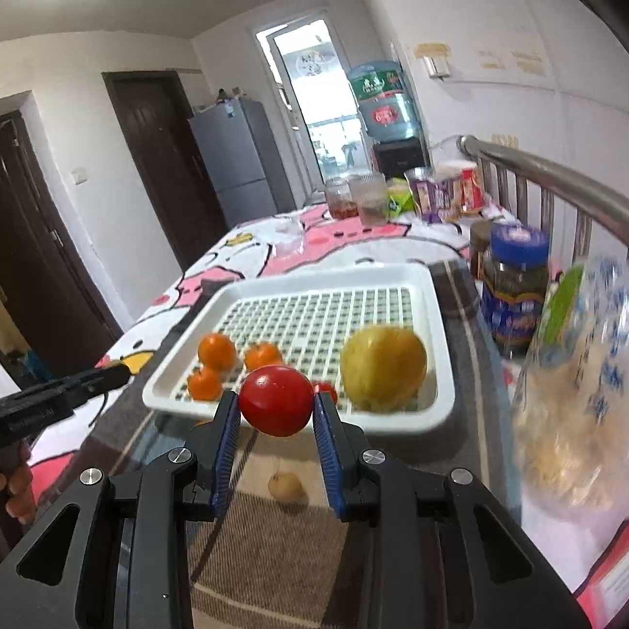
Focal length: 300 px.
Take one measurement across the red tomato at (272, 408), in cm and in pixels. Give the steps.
Physical size ≈ 2.9 cm
Opposite edges: (265, 433), (287, 365)
Apparent size = √((287 - 265)² + (433 - 365)²) = 71 px
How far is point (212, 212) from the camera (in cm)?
246.2
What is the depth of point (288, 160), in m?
2.60
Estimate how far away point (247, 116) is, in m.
1.95
